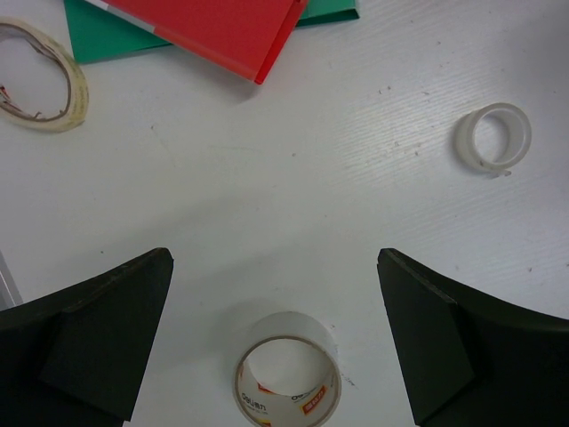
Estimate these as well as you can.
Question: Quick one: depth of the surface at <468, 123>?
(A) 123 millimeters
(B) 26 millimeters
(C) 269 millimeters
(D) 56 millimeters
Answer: (C) 269 millimeters

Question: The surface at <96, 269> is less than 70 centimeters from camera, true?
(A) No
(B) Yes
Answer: (B) Yes

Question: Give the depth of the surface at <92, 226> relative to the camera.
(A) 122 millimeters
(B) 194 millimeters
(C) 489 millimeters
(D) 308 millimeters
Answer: (D) 308 millimeters

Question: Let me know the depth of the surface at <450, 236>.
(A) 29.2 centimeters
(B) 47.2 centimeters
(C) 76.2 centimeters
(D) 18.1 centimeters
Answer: (A) 29.2 centimeters

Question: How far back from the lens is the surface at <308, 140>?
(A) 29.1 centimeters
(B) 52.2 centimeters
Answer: (A) 29.1 centimeters

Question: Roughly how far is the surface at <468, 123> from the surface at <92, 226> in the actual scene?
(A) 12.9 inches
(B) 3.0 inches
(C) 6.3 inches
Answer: (A) 12.9 inches

